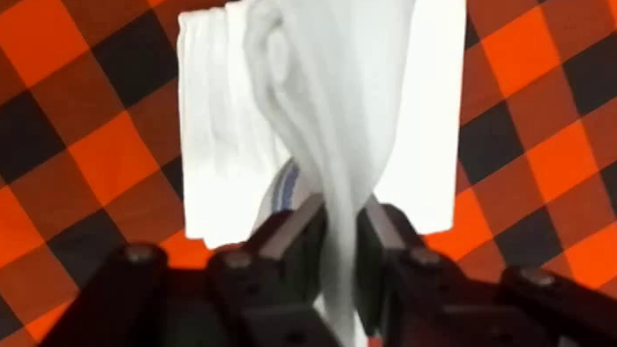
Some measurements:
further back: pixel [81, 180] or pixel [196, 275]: Pixel [81, 180].
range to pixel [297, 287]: 123 millimeters.
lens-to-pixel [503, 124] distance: 427 millimeters.
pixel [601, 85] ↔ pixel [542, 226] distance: 98 millimeters.
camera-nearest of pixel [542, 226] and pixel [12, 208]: Pixel [12, 208].
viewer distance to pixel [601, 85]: 437 millimeters.
